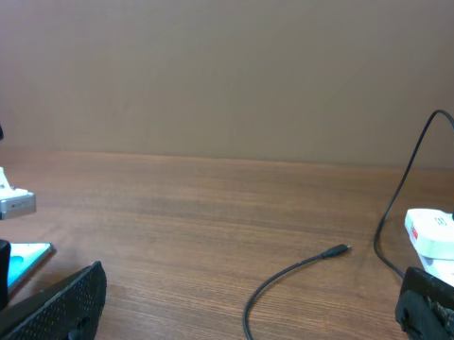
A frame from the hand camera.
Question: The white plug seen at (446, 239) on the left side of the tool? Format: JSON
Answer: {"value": false}

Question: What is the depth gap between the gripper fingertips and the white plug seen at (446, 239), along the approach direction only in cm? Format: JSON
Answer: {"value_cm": 18.3}

